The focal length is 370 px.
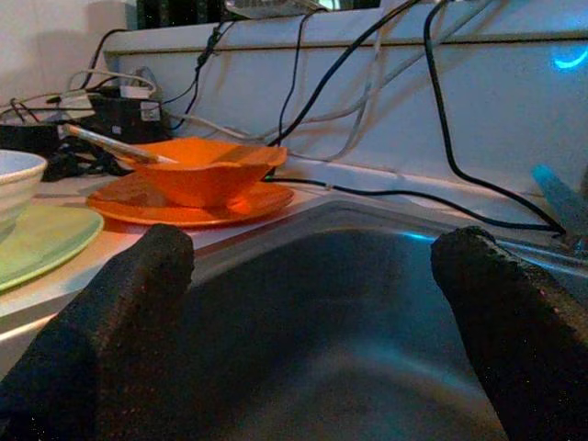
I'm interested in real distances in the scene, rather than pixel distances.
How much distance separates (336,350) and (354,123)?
0.963 ft

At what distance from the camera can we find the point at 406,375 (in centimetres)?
41.1

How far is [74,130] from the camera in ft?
0.923

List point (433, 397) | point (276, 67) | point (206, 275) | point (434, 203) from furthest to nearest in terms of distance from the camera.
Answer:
point (276, 67)
point (434, 203)
point (433, 397)
point (206, 275)

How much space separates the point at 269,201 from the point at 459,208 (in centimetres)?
22.3

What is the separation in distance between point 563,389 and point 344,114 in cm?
47.2

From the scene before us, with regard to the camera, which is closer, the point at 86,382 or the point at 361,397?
the point at 86,382

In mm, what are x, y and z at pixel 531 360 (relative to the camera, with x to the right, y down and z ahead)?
(43, 27, 67)

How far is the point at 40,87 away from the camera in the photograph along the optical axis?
734 mm

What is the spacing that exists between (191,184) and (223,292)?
5.19 inches

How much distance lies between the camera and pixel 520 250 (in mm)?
352

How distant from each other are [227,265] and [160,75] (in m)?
0.582

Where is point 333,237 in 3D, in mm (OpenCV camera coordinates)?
(41, 25, 394)

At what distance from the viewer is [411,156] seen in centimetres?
47.8

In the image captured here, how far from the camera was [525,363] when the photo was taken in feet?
0.224

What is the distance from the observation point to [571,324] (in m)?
0.061

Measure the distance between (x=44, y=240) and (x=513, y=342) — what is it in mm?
311

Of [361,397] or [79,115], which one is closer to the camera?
[361,397]

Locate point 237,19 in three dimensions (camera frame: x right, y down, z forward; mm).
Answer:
(-90, -301, 571)

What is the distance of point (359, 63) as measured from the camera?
1.532ft

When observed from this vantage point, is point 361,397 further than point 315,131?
No

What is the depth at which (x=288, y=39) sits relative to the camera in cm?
51.3

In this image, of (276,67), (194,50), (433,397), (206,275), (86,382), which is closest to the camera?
(86,382)
